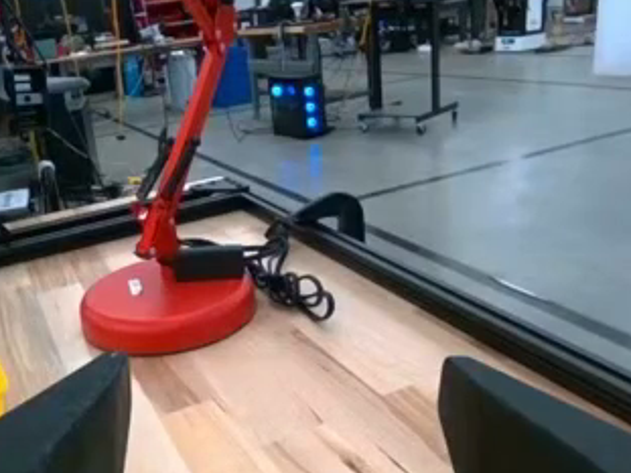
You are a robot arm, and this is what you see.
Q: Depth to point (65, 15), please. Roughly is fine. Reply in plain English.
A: Somewhere near 13 feet.
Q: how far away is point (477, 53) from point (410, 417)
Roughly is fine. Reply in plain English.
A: Around 19 feet.
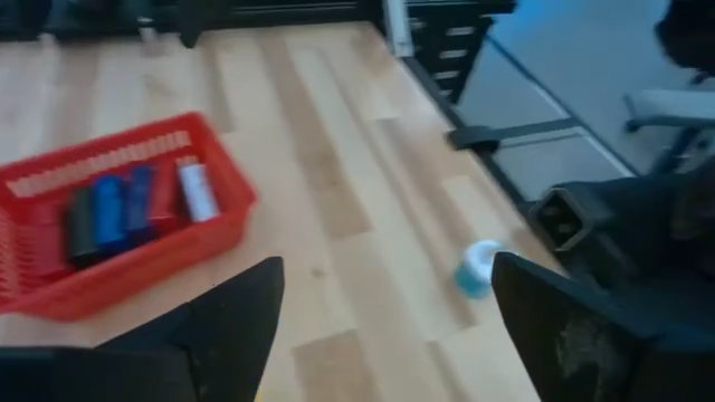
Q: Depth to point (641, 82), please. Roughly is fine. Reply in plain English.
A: Somewhere near 7 feet.
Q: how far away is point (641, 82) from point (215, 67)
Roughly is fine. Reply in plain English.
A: Around 9 feet.
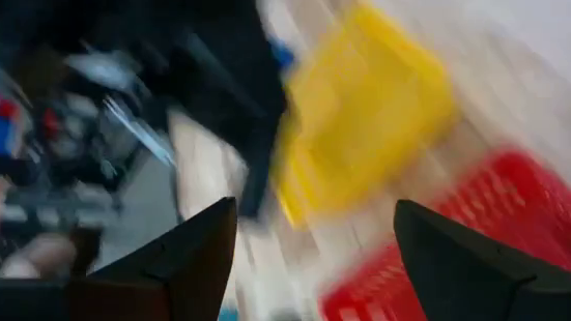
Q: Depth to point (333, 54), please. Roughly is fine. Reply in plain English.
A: Somewhere near 1 foot.
